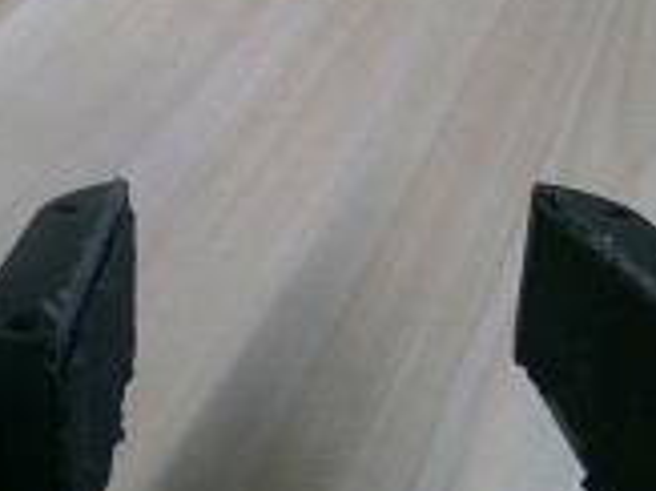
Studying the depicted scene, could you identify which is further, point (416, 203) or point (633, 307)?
point (416, 203)

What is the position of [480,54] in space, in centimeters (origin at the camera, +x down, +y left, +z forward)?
(-4.0, -3.1, 18.3)

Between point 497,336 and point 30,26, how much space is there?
10.5cm

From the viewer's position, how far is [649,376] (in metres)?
0.077

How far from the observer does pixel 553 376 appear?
0.306 feet

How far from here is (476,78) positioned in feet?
0.592

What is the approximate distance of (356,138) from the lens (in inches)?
6.63

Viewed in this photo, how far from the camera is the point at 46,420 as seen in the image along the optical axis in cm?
6.8

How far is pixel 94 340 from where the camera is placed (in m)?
0.077

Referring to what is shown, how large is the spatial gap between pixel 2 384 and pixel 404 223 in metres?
0.104

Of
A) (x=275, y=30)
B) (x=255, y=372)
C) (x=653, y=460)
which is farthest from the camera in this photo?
(x=275, y=30)

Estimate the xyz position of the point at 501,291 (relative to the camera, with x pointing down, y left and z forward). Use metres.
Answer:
(0.008, -0.031, 0.162)

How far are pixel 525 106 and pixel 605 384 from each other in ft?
0.347

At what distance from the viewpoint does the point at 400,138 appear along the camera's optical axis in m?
0.170

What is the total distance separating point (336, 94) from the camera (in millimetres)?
171

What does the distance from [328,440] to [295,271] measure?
3.0 centimetres

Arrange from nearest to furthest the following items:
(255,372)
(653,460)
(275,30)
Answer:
(653,460), (255,372), (275,30)

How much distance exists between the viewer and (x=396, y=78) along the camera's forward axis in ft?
0.578

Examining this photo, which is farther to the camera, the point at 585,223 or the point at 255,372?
the point at 255,372

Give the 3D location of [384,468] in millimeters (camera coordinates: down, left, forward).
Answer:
(36, -9, 144)

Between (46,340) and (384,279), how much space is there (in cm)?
9.5

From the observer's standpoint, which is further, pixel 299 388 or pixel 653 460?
pixel 299 388
